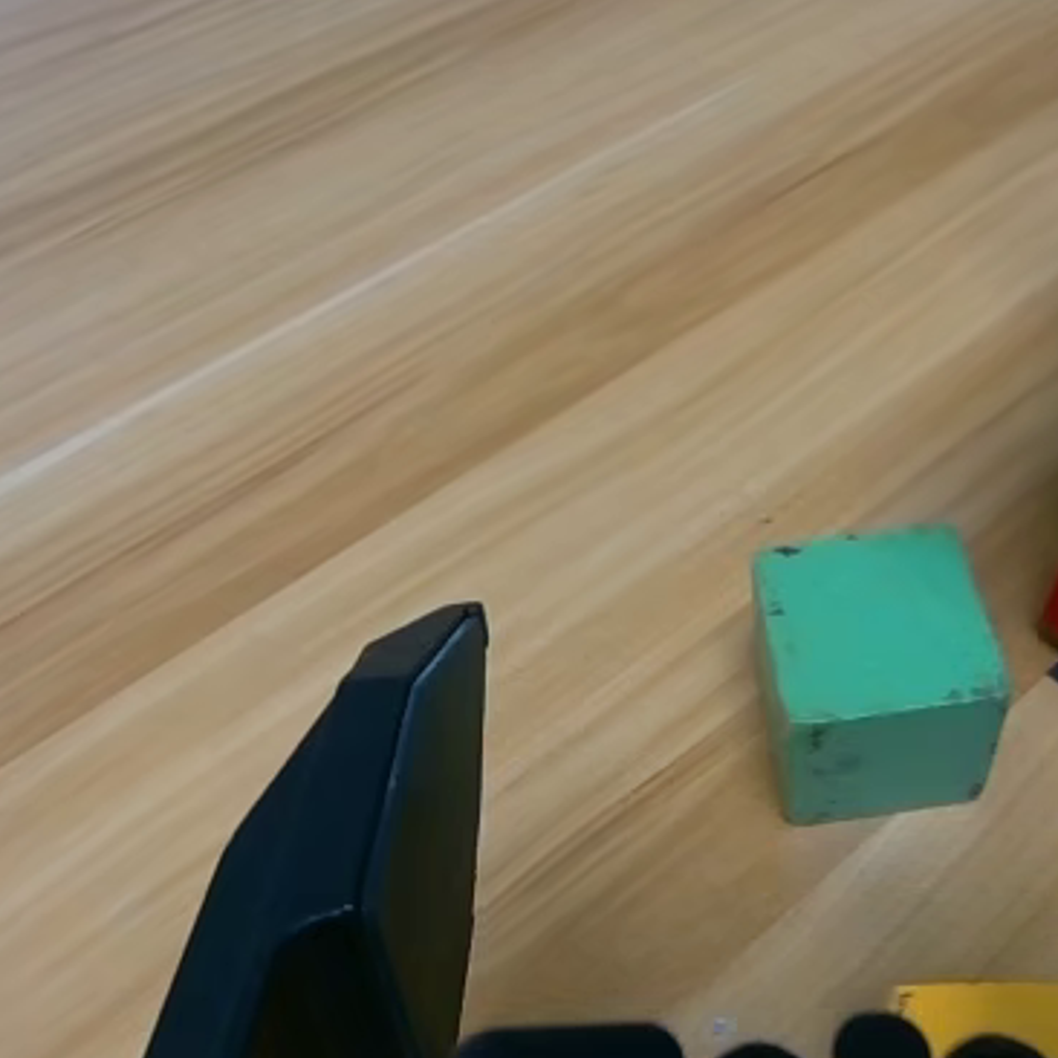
Prompt: Check whether the width of the green block at pixel [877, 672] is under 3 centimetres. Yes or no?
Response: no

